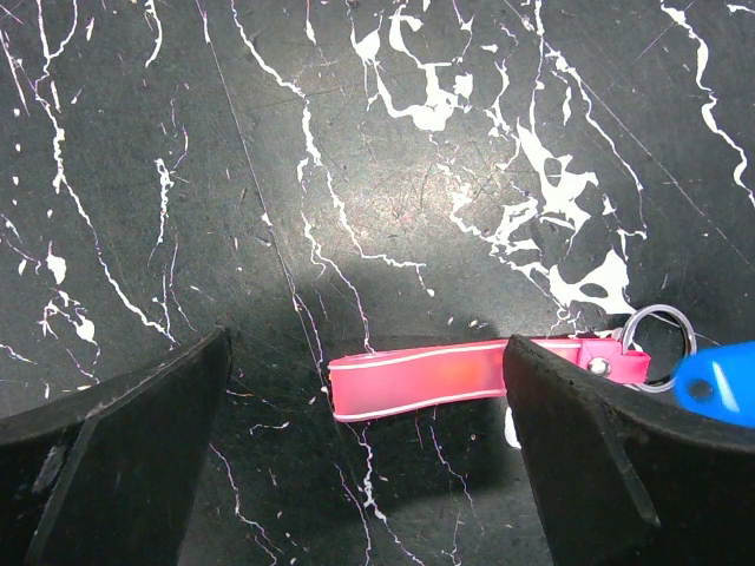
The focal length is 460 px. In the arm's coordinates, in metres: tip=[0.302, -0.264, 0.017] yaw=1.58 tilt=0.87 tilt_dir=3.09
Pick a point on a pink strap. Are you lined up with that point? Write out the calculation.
Pink strap: at (437, 377)
Going straight down, the gripper lands at: (362, 344)
Gap right in the image ≈ 0.023 m
Gap up in the image ≈ -0.010 m
Image right, in the arm's axes = (cos(yaw), sin(yaw)) = (cos(1.58), sin(1.58)) = (-0.009, 1.000)
Image up, in the arm's axes = (-sin(yaw), cos(yaw)) = (-1.000, -0.009)
Move = gap right · image right + gap up · image up = 0.023 · (-0.009, 1.000) + (-0.010) · (-1.000, -0.009) = (0.010, 0.023) m
Target = tip + move = (0.302, -0.264) + (0.010, 0.023) = (0.312, -0.241) m
Length of the move = √(0.010² + 0.023²) = 0.025 m
Lined up (within 0.02 m)? 0.025 ≥ 0.02, so no
